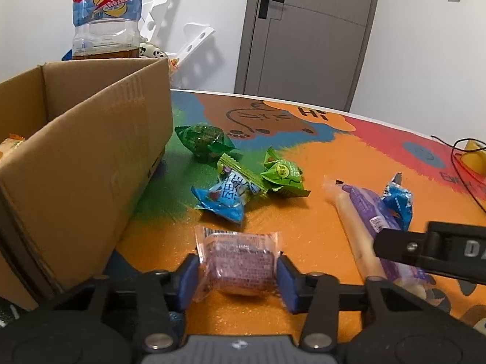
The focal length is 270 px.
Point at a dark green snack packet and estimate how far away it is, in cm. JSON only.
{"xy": [207, 142], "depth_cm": 25.2}
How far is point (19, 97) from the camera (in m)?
0.184
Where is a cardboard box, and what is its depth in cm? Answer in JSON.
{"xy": [31, 231], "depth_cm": 7.2}
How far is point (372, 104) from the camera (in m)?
1.506
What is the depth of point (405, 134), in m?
0.466
